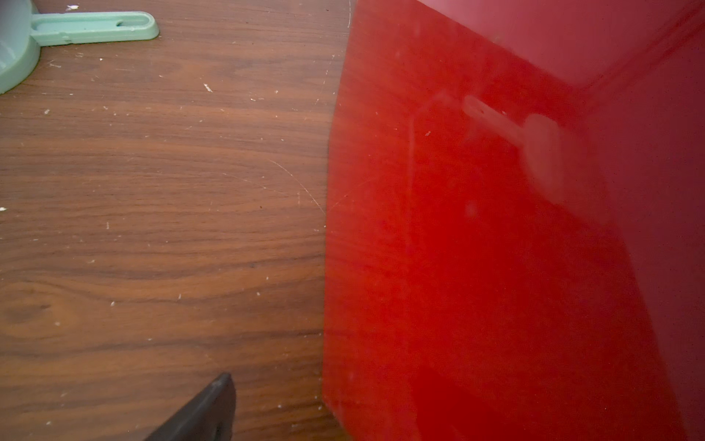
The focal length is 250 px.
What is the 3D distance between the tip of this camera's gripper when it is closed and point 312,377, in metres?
0.05

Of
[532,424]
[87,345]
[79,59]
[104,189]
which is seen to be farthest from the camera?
[79,59]

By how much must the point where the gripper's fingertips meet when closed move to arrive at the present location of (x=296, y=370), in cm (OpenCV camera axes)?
(-3.1, 2.1, 4.1)

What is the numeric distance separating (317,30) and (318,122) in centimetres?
11.4

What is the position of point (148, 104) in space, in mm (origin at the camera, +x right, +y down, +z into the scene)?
(-151, -88, 183)

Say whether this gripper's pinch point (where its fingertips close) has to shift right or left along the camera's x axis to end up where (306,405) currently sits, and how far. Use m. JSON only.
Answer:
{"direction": "left", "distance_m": 0.025}

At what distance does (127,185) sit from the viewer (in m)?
0.16

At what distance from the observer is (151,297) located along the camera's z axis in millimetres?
138

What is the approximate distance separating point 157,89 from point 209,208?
0.11 m

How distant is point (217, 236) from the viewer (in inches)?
6.13

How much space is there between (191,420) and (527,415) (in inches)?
3.77

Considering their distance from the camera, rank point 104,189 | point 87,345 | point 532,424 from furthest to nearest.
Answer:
1. point 104,189
2. point 87,345
3. point 532,424

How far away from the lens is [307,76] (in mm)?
221

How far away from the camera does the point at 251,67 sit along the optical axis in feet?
0.70

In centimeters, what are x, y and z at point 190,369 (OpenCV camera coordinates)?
(-8.4, 6.7, 12.8)

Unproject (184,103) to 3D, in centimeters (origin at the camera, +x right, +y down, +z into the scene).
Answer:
(-12.8, -9.1, 18.9)

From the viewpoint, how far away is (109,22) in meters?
0.20

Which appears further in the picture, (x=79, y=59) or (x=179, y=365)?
(x=79, y=59)

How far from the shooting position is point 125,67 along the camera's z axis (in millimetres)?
192

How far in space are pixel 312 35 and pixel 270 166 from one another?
152mm

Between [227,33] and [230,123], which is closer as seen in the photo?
[230,123]

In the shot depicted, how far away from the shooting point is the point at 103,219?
0.487 ft

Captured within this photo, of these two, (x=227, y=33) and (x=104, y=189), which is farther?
(x=227, y=33)

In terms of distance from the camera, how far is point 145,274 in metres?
0.14

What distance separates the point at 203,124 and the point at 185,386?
0.16 metres

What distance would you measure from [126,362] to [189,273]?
0.157ft

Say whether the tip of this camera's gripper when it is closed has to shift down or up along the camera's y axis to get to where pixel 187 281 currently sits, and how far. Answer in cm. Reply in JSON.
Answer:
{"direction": "up", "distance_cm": 2.3}
